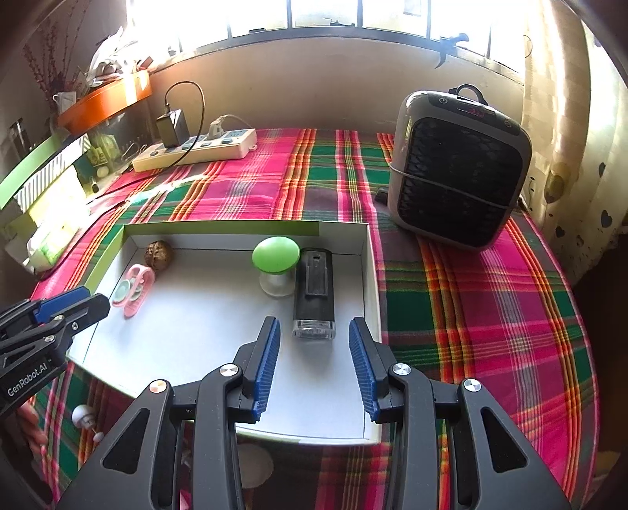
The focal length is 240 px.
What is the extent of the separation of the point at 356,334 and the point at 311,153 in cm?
30.8

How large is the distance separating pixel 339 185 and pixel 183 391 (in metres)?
0.261

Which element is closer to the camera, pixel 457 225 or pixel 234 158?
pixel 457 225

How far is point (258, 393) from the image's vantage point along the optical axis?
0.070 meters

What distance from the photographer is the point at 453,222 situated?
0.178 m

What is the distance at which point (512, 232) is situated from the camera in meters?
0.223

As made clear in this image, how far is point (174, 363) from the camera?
0.141 metres

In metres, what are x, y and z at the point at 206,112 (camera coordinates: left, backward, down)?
(0.252, -0.451, -0.359)

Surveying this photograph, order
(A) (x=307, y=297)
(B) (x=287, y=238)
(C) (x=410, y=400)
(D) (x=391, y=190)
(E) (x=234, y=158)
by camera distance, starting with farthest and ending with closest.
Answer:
1. (E) (x=234, y=158)
2. (D) (x=391, y=190)
3. (B) (x=287, y=238)
4. (A) (x=307, y=297)
5. (C) (x=410, y=400)

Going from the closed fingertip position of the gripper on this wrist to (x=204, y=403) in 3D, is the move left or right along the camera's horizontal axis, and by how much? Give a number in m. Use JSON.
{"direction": "left", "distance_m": 0.033}

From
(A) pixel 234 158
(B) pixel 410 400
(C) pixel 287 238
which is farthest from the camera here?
(A) pixel 234 158

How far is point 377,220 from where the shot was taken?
0.754 feet

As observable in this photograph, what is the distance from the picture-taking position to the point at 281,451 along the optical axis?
0.108 meters

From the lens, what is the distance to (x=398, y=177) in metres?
0.182

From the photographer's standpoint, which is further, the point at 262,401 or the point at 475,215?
the point at 475,215

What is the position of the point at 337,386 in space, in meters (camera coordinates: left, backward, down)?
(-0.015, -0.134, 0.075)

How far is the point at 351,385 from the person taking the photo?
5.24 inches

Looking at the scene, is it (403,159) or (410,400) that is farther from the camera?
(403,159)

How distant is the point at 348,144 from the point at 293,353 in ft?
1.113

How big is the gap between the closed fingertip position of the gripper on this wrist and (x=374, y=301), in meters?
0.038

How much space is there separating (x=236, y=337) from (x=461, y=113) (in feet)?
0.739

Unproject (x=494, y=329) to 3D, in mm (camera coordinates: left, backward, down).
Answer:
(-147, -149, 54)

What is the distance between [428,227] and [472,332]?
97mm

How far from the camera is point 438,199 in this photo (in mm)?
173

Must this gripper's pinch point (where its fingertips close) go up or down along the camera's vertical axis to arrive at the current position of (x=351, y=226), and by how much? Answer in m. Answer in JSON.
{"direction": "up", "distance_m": 0.064}

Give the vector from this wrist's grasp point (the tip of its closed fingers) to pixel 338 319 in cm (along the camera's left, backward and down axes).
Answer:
(-1.7, -3.4, 0.2)

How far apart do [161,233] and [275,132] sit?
315mm
